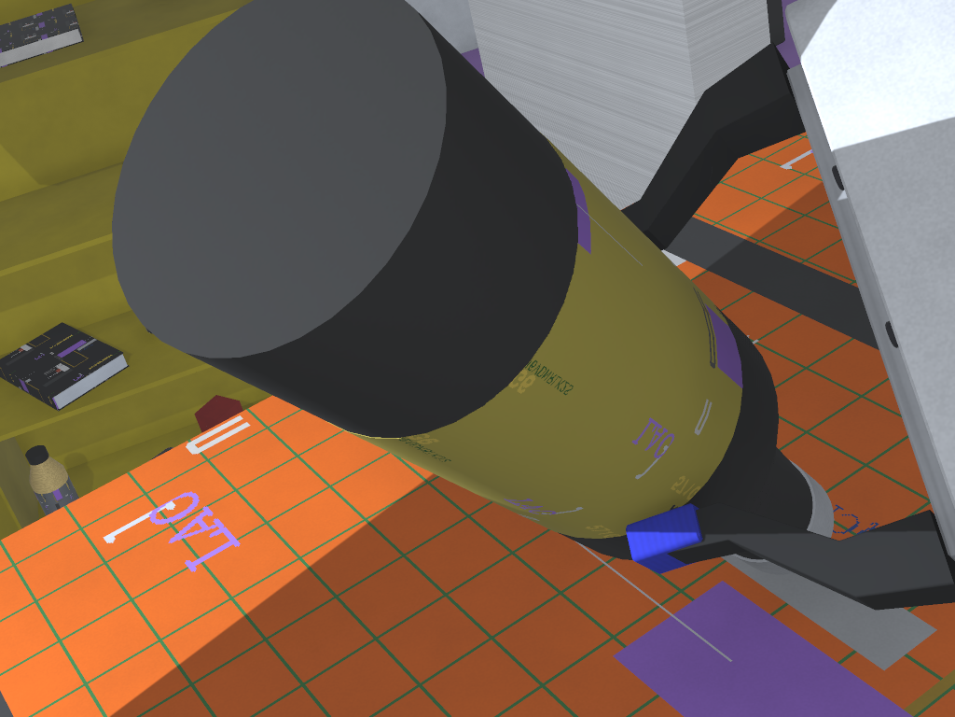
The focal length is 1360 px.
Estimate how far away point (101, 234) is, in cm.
174.9
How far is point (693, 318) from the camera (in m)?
0.253
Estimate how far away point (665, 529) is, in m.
0.264
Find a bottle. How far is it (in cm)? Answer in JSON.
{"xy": [437, 279], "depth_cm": 18.6}
